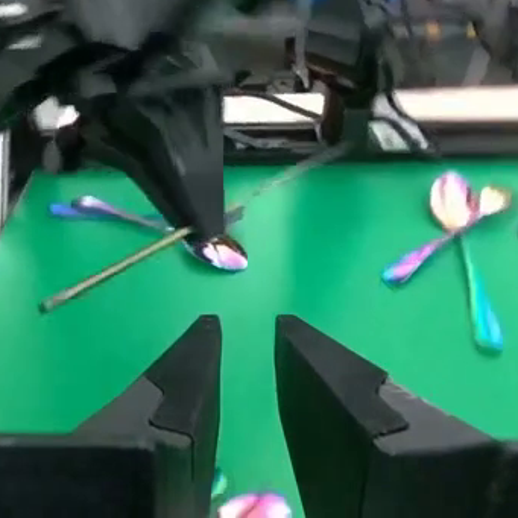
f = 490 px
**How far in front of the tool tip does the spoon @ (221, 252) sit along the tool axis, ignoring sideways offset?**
0.303 meters

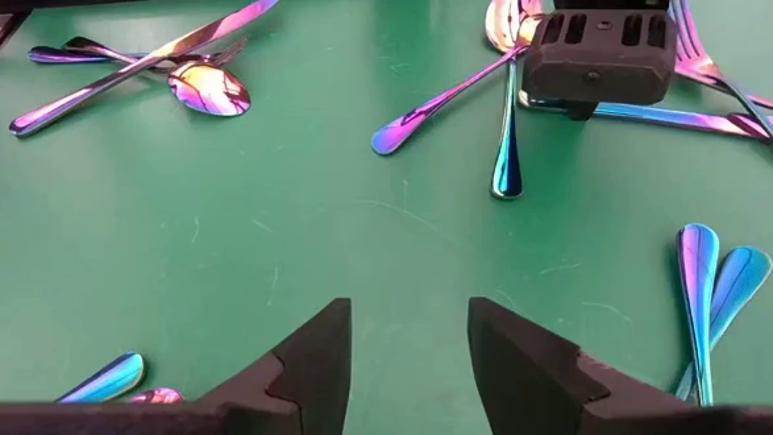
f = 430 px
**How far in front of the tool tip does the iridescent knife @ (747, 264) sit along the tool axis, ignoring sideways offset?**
0.095 meters

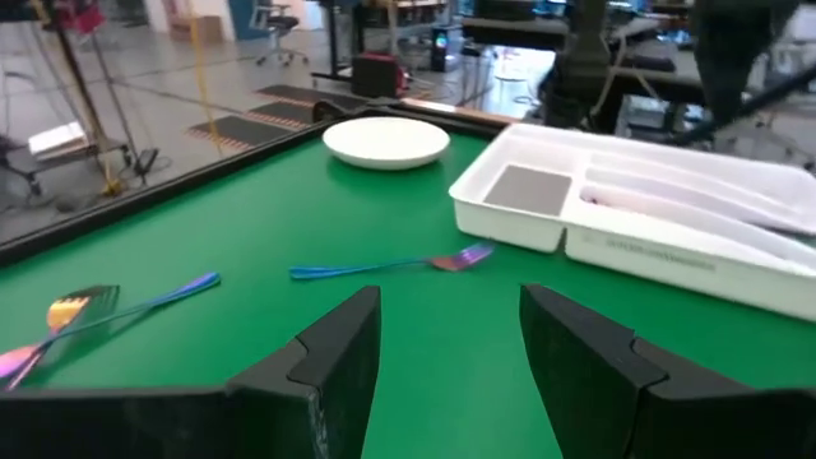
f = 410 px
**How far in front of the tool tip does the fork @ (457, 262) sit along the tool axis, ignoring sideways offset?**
0.292 meters

